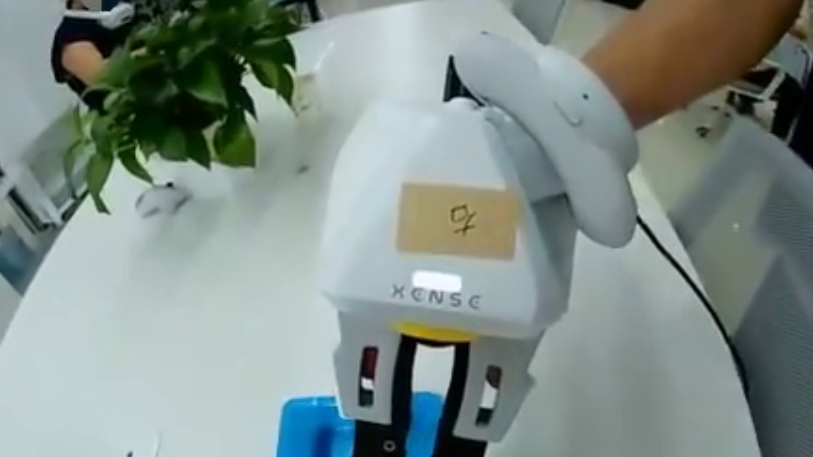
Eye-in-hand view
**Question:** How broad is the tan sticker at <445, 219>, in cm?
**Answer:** 1.5 centimeters or so.

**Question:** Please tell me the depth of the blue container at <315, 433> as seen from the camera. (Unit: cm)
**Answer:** Around 30.7 centimeters.

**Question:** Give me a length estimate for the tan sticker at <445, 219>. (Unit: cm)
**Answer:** close to 2.6 centimeters

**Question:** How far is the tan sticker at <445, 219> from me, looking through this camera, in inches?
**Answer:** Its depth is about 3.3 inches.

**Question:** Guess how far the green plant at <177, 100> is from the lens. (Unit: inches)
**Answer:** Looks like 15.8 inches.

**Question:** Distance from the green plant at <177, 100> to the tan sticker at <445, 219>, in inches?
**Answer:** 19.3 inches

